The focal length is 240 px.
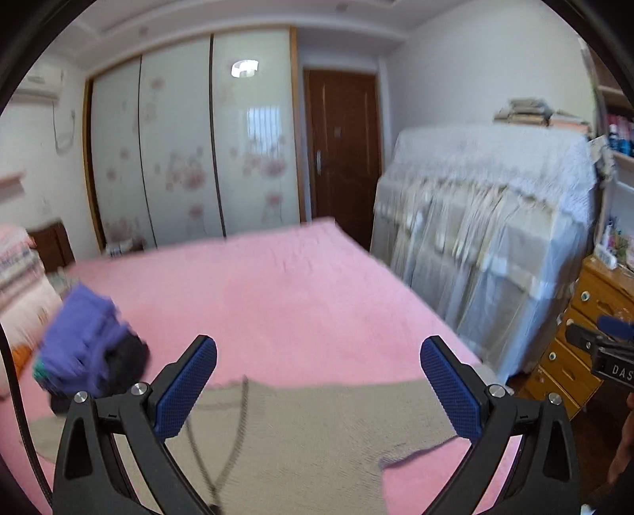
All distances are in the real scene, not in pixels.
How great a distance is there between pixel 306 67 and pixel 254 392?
2989mm

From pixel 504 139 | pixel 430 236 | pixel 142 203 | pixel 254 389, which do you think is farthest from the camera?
pixel 142 203

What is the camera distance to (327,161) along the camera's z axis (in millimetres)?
2571

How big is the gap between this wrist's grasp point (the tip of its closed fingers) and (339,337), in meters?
0.49

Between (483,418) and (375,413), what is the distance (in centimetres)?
39.1

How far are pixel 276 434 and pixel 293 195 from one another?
6.365 ft

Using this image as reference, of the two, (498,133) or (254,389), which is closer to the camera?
(254,389)

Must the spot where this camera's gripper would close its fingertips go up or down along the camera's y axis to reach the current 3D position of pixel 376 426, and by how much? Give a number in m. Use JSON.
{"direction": "down", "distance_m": 0.238}

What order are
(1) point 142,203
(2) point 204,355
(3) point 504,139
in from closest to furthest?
(2) point 204,355 → (3) point 504,139 → (1) point 142,203

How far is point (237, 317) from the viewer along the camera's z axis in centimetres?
70.8

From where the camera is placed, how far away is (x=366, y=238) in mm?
3075

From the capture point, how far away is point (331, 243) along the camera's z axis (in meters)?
1.19

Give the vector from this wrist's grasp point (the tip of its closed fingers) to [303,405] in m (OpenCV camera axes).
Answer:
(-0.024, 0.225, 0.284)

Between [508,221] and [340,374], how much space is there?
0.87 m

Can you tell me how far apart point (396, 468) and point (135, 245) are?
2.28 metres

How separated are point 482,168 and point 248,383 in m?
1.30

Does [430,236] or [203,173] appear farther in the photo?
[203,173]

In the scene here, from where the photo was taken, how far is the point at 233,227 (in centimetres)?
204.6

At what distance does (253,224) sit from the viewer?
207.5 cm

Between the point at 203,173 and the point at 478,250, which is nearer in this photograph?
the point at 478,250

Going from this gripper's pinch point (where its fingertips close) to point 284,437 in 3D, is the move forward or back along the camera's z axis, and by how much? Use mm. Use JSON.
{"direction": "forward", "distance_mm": 224}

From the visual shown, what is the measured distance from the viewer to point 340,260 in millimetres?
1006

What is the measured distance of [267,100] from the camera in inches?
64.90

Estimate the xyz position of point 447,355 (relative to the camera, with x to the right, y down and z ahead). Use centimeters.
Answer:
(5.5, 3.6, 8.7)

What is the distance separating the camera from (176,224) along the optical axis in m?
1.91

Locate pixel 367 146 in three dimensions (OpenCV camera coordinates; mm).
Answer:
(613, -1461, 2588)

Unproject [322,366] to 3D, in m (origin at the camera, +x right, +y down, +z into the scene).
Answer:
(0.014, 0.216, 0.516)
